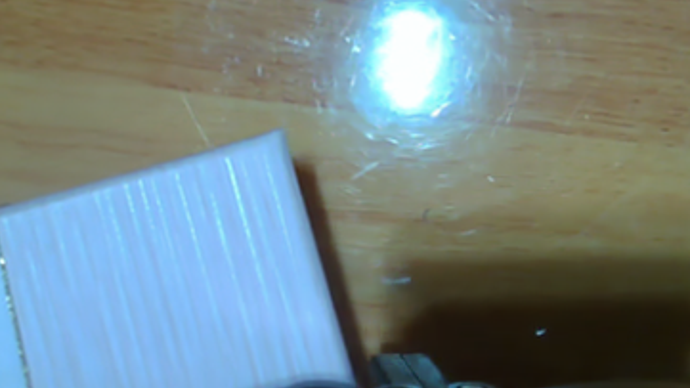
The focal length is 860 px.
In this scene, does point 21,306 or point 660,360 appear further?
point 660,360

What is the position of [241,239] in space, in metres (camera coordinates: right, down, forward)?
(-0.023, 0.010, 0.192)

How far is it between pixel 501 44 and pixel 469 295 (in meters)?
0.079

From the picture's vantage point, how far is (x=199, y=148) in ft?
0.921

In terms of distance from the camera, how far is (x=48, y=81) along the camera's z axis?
283mm

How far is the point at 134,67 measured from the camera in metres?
0.281

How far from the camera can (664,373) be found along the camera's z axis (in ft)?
0.900

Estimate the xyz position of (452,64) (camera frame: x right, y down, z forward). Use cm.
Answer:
(3.3, -4.1, 27.5)

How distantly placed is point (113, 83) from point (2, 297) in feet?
0.354

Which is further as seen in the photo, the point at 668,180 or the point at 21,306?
the point at 668,180

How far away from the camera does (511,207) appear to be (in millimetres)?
275

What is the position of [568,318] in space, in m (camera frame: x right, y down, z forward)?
(0.068, 0.038, 0.276)

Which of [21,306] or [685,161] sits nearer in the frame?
[21,306]

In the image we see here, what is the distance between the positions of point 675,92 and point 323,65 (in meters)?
0.106

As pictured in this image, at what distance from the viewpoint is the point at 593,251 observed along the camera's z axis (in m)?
0.274

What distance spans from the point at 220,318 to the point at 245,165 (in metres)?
0.035

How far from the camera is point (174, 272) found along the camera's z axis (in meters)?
0.192

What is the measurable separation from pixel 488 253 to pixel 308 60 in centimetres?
8.3

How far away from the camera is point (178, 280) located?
0.192 m

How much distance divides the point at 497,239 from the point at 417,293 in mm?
30

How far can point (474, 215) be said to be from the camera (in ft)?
0.906
